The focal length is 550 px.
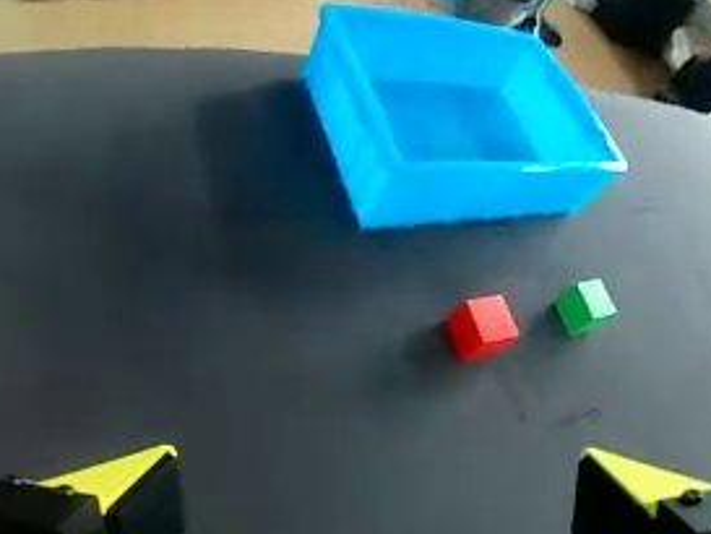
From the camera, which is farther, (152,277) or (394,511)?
(152,277)

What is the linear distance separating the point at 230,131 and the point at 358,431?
225mm

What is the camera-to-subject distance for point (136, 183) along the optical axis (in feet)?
1.082

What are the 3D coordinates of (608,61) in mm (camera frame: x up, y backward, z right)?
(1036, -2414, 1266)

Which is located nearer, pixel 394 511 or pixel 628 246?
pixel 394 511

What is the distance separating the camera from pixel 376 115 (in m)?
0.325

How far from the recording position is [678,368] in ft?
1.330

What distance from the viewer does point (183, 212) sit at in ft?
1.084

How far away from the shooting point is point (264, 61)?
43.2 cm

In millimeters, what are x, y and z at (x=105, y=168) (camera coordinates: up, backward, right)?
(64, -327, -163)

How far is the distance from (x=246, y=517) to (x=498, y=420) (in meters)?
0.164

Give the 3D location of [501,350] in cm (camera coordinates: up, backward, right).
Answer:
(-5.5, -34.7, 9.5)

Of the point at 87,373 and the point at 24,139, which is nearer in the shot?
the point at 87,373

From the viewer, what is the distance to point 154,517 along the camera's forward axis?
0.092 meters

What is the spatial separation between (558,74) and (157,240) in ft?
1.206

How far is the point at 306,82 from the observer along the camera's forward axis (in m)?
0.423

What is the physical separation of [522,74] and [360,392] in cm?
35.2

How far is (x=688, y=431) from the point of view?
1.223ft

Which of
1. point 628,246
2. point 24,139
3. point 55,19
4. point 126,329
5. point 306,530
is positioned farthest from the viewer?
point 55,19

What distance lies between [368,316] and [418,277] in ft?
0.163

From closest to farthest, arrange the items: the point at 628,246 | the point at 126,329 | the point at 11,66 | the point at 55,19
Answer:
the point at 126,329 → the point at 11,66 → the point at 628,246 → the point at 55,19

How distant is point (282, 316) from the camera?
1.038ft

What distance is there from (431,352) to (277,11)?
1.646 metres
